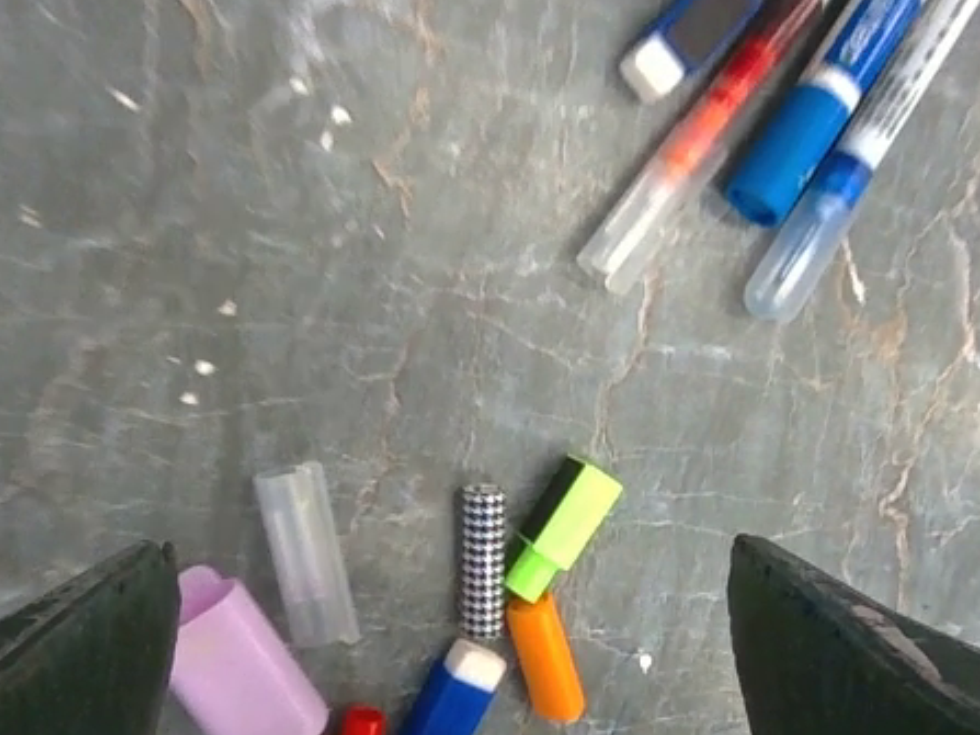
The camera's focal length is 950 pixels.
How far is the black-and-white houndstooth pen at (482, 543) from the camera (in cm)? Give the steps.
Actual size ≈ 3.6 cm
Opposite edges: (482, 483), (482, 639)
Size in the image = 639 - 483 = 156 px
Distance = focal length × actual size / size in the image = 950 × 3.6 / 156 = 21.9 cm
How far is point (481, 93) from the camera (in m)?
0.208
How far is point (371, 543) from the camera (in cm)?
21.9
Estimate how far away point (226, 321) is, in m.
0.201
